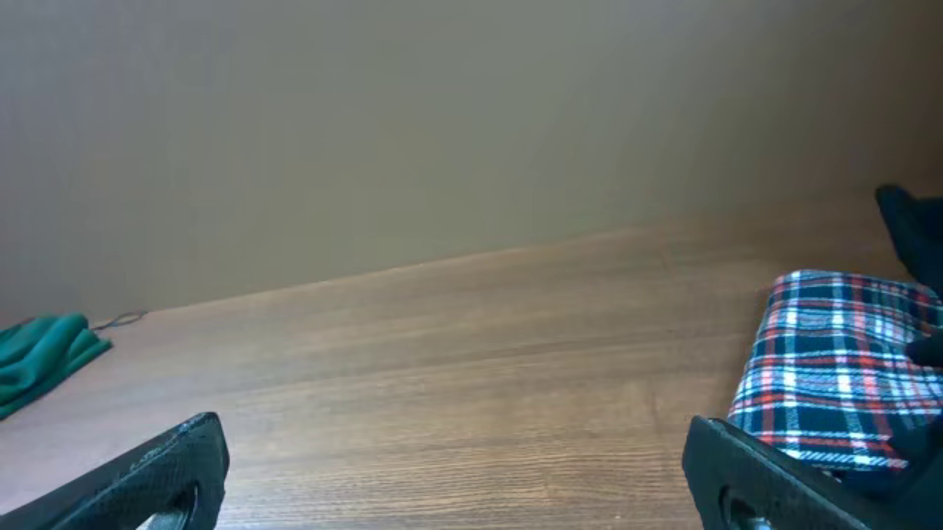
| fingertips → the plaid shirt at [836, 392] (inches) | 11.0 |
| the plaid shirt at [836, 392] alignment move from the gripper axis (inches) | right: 8.3, down: 4.3 |
